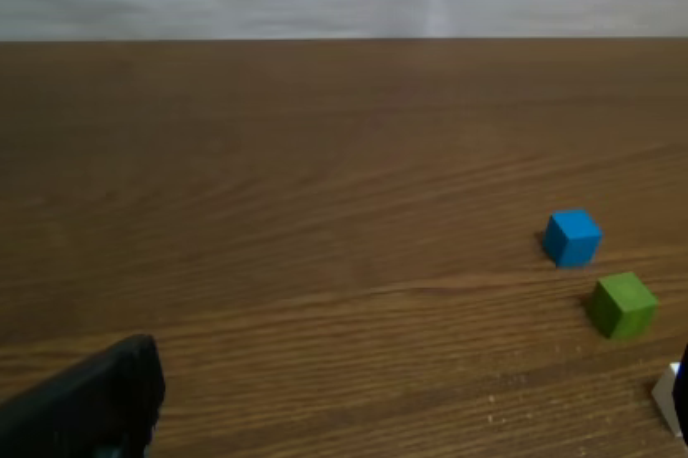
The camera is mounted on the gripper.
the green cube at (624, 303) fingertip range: 24.9 centimetres
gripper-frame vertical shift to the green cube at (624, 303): 13.1 centimetres down
